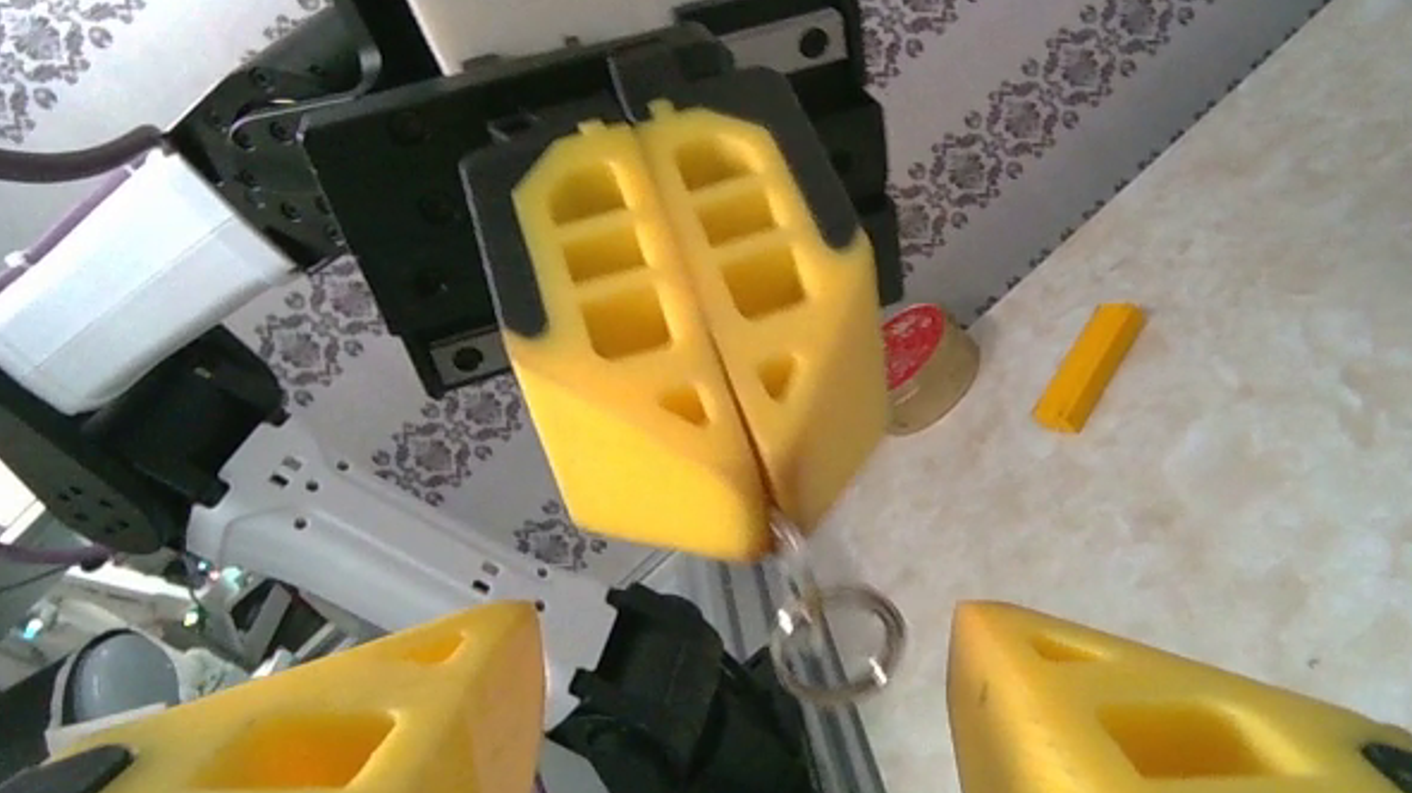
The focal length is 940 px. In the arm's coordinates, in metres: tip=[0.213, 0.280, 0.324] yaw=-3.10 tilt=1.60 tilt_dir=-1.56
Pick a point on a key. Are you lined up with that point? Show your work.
Key: at (794, 548)
Going straight down, the gripper lands: below the image
Gap right in the image ≈ 0.003 m
Gap up in the image ≈ 0.019 m
Image right, in the arm's axes = (cos(yaw), sin(yaw)) = (cos(-3.10), sin(-3.10)) = (-0.999, -0.042)
Image up, in the arm's axes = (-sin(yaw), cos(yaw)) = (0.042, -0.999)
Move = gap right · image right + gap up · image up = 0.003 · (-0.999, -0.042) + 0.019 · (0.042, -0.999) = (-0.002, -0.019) m
Goal = tip + move = (0.213, 0.280) + (-0.002, -0.019) = (0.211, 0.261) m
Length of the move = √((-0.002)² + (-0.019)²) = 0.019 m
Lined up (within 0.02 m)? 0.019 < 0.02, so yes
